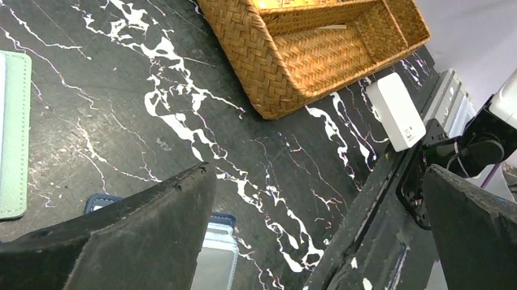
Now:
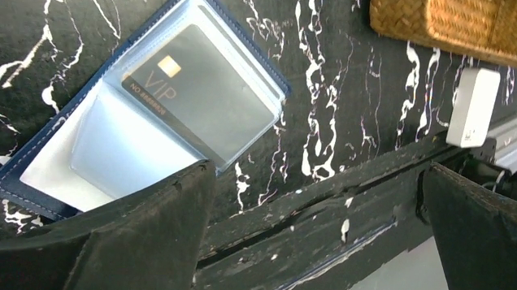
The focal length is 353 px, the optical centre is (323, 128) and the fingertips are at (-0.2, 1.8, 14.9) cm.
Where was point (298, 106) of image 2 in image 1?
[251, 223]
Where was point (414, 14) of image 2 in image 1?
[287, 90]
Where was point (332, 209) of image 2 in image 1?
[345, 280]
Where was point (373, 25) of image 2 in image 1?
[266, 117]
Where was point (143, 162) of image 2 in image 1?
out of view
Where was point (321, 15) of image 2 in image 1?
[218, 142]
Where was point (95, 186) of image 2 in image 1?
out of view
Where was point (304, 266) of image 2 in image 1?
out of view
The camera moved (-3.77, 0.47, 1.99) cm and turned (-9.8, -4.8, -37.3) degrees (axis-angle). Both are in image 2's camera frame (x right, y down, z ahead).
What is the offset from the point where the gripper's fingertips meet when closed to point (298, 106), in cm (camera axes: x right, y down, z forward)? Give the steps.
Match in image 1: (251, 223)
Lens distortion: small
With the camera's turn undone = (251, 223) rotated by (9.8, 4.8, 37.3) degrees = (258, 112)
Disparity in x = 258 - 298 = -40 px
Pixels from centre = 258 - 323 = -65 px
Depth = (focal length * move right - pixels from centre * move ahead) / disparity = (353 * (-3.77) - (-65) * 1.99) / (-40) = (-1330.81 - (-129.35)) / (-40) = -1201.46 / (-40) = 30.0 cm
Right of the camera = (x - centre x) * depth / focal length = (298 - 323) * 30.0 / 353 = -2.1 cm
Down from the camera = (y - centre y) * depth / focal length = (106 - 128) * 30.0 / 353 = -1.9 cm
Offset = (right, down, depth) - fingertips = (-2.1, -1.9, 30.0) - (-0.2, 1.8, 14.9) = (-1.9, -3.7, 15.1) cm
Between the fingers? no
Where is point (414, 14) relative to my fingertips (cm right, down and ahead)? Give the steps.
Match in image 1: (287, 90)
Lens distortion: small
With the camera's turn undone = (287, 90) rotated by (9.8, 4.8, 37.3) degrees = (365, 26)
Disparity in x = 365 - 414 = -49 px
Pixels from centre = 365 - 323 = 42 px
Depth = (focal length * move right - pixels from centre * move ahead) / disparity = (353 * (-3.77) - 42 * 1.99) / (-49) = (-1330.81 - 83.58) / (-49) = -1414.39 / (-49) = 28.9 cm
Right of the camera = (x - centre x) * depth / focal length = (414 - 323) * 28.9 / 353 = 7.5 cm
Down from the camera = (y - centre y) * depth / focal length = (14 - 128) * 28.9 / 353 = -9.3 cm
Offset = (right, down, depth) - fingertips = (7.5, -9.3, 28.9) - (-0.2, 1.8, 14.9) = (7.7, -11.1, 14.0) cm
Between the fingers? no
